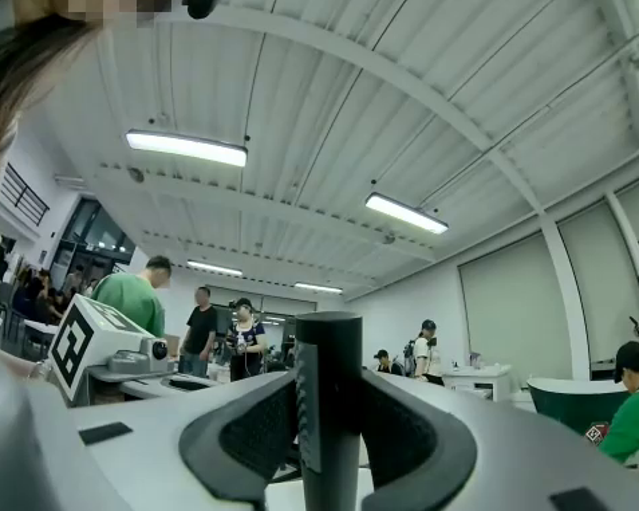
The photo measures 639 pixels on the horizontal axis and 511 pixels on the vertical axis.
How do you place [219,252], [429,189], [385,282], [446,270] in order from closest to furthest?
[429,189] → [446,270] → [219,252] → [385,282]

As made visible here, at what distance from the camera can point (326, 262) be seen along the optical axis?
4.42 meters

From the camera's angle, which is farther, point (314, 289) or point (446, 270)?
point (314, 289)

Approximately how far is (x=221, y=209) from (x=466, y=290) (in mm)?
4203

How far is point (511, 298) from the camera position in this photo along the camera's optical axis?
86.04 inches

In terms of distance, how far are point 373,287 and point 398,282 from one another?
0.74 meters

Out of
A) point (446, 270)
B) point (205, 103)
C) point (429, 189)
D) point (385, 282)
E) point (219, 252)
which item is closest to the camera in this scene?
point (205, 103)

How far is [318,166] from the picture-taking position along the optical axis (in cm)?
213.1

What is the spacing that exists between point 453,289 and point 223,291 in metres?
5.43

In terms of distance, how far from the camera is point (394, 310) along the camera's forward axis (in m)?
4.44

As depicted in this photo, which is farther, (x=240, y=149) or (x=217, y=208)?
(x=217, y=208)

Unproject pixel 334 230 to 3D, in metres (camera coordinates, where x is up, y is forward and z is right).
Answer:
(0.360, 2.832, 0.205)

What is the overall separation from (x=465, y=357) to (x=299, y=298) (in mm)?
3906

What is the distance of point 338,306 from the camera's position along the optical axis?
5338 mm

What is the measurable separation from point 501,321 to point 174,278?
7.07 metres

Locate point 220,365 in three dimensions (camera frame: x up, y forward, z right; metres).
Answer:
(-2.983, 4.841, -2.787)

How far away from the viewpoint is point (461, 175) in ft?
5.49

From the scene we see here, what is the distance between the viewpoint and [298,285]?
16.314 feet

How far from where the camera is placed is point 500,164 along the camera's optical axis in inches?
59.14

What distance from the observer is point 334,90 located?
1.38 m

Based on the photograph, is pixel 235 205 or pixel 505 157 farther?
pixel 235 205

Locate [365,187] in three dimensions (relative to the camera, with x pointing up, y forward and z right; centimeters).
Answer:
(82.3, 233.5, 53.6)

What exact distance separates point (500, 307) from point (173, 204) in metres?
5.25
